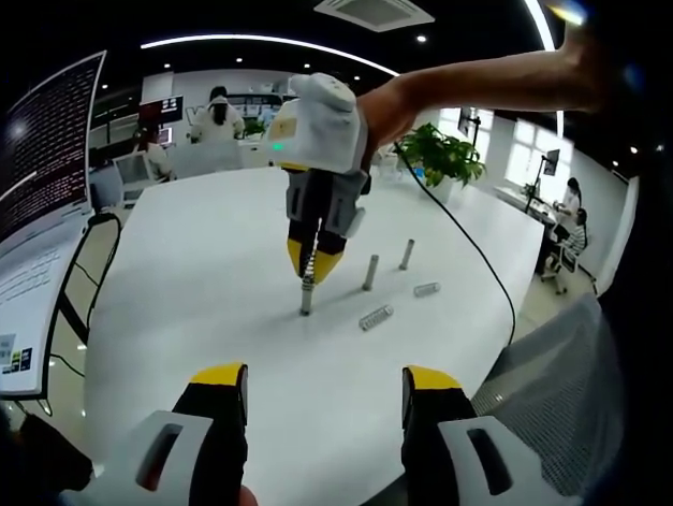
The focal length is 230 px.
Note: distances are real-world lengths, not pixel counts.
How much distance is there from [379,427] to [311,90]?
28.2cm

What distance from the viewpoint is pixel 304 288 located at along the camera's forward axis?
0.863 feet

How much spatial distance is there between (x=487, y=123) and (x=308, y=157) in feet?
20.739

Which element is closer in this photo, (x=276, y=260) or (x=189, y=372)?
(x=189, y=372)

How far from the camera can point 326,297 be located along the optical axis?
324mm

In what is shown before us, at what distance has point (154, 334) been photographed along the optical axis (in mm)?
208

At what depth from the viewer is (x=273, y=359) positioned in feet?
0.732

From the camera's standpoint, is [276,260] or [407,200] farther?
[407,200]

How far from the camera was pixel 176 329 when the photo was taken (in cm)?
22.6

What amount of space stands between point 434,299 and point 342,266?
16.7cm

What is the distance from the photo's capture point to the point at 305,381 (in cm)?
20.5

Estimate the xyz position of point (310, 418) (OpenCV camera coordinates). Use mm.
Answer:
(-23, 154, 171)

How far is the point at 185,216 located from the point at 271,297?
0.406m

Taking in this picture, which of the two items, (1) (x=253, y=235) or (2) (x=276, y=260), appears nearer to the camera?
(2) (x=276, y=260)

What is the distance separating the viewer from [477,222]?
2.544ft

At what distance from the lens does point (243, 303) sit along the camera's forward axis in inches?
11.35

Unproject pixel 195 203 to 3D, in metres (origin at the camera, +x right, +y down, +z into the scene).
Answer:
(-0.426, -0.156, 0.588)

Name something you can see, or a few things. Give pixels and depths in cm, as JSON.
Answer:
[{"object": "potted plant", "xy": [442, 159], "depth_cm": 79.3}]
